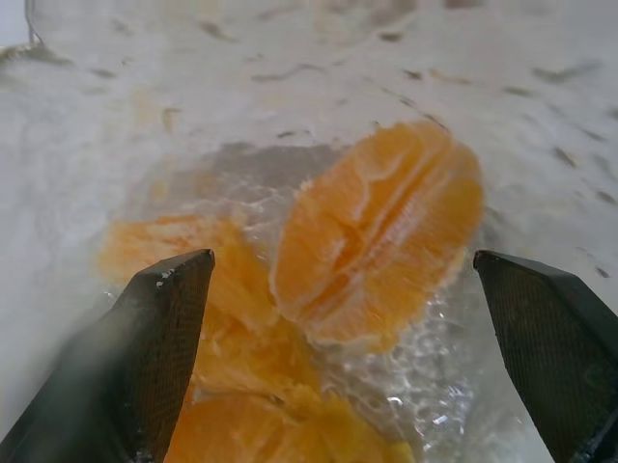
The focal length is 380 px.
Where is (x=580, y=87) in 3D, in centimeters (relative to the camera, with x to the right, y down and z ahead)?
(7.5, -4.0, 10.4)

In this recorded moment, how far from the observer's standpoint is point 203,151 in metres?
0.13

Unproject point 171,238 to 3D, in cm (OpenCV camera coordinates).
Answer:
(-4.3, 0.2, 11.9)

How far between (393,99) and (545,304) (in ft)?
0.24

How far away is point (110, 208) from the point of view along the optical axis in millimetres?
133

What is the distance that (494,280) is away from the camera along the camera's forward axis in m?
0.09

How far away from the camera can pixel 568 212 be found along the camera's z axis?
108 mm

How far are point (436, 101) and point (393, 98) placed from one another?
0.01 metres

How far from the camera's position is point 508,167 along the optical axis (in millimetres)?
111

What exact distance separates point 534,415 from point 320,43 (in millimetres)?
115

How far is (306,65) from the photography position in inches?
4.80

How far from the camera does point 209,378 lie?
11.9cm

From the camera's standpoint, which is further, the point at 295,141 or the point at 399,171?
the point at 295,141

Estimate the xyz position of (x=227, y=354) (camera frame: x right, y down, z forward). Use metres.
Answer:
(-0.025, 0.038, 0.116)

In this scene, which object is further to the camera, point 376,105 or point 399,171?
point 376,105

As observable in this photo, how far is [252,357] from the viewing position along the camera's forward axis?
11.5 cm

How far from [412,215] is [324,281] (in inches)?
1.12

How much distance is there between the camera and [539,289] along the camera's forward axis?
0.07m

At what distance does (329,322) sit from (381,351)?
23 mm
